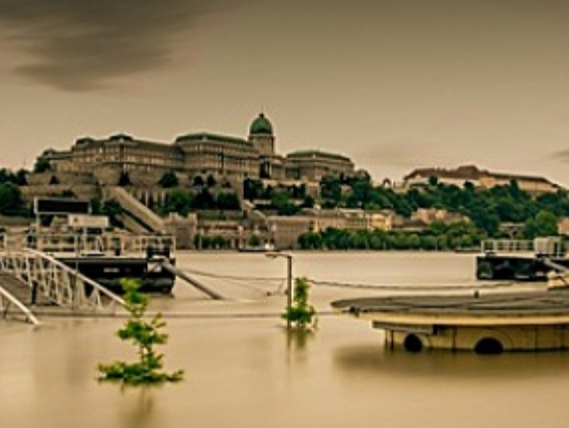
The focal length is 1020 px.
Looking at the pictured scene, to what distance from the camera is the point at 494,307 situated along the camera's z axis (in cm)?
1608

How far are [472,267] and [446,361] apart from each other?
5249cm

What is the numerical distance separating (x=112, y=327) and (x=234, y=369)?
667cm

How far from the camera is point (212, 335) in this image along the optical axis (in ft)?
69.7

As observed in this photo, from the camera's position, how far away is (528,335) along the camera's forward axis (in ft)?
53.2

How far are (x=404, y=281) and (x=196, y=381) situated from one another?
3278 centimetres

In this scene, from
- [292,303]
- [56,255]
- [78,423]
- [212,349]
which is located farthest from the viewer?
[56,255]

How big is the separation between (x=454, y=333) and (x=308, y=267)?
55.4 metres

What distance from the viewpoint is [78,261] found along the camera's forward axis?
3168 centimetres

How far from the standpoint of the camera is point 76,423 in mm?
11505

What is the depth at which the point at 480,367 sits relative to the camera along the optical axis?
14.8 m

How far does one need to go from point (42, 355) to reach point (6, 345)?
5.63 ft

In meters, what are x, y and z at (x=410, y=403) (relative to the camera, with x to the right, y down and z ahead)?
(1.51, 2.27, 12.20)

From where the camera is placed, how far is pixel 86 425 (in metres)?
11.4

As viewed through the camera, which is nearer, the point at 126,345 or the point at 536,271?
the point at 126,345

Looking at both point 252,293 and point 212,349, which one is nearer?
point 212,349

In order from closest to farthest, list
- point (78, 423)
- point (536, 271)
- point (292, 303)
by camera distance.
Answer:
point (78, 423)
point (292, 303)
point (536, 271)

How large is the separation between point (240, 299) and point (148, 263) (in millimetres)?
3200

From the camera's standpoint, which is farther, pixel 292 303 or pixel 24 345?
pixel 292 303

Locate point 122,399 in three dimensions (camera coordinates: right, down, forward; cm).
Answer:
(-205, 236, 1313)

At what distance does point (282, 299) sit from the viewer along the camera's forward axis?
3243 cm

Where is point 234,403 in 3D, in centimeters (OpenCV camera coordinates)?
(-63, 239, 1295)

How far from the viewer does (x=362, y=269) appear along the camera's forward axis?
6575cm
